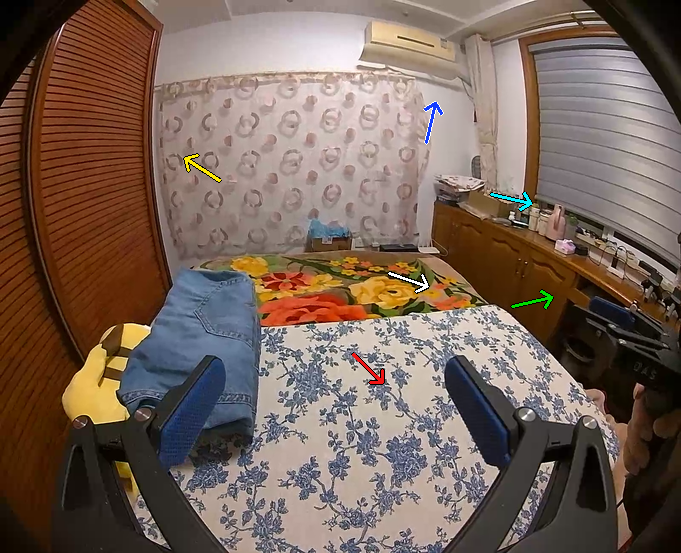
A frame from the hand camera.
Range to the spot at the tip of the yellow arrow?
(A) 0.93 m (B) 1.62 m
B
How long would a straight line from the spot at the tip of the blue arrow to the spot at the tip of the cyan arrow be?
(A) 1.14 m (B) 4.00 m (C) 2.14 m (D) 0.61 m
A
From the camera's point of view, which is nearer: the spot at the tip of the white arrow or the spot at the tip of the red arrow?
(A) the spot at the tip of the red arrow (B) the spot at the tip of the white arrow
A
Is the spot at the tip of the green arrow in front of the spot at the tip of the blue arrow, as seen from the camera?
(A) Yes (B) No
A
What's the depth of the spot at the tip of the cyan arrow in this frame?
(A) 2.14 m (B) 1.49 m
B
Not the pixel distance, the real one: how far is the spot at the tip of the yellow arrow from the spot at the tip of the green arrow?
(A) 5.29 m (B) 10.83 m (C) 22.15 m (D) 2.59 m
D
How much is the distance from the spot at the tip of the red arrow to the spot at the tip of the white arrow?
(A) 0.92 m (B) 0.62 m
A
